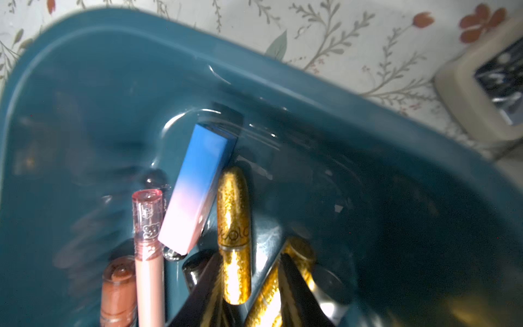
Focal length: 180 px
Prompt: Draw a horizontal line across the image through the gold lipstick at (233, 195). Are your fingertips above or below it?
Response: Below

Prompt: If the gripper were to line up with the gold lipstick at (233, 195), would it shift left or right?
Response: Left

